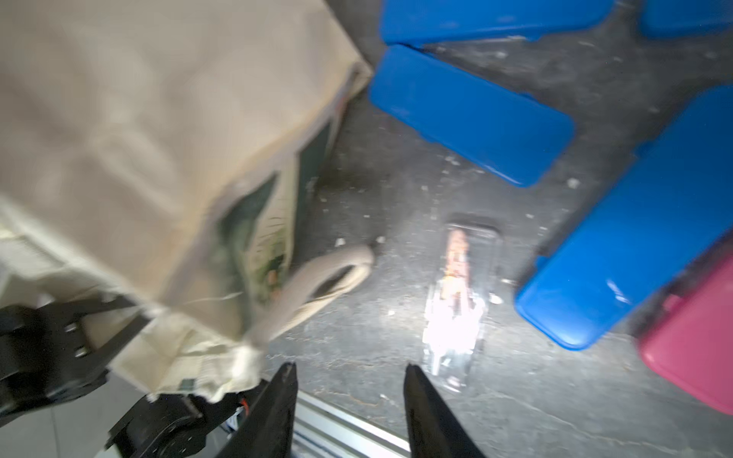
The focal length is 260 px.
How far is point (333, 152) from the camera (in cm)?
29.1
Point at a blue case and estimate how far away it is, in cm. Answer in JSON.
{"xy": [510, 134], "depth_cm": 18.5}
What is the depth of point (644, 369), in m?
0.17
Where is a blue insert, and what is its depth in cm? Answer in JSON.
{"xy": [416, 21], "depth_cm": 21.3}
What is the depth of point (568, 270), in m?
0.18
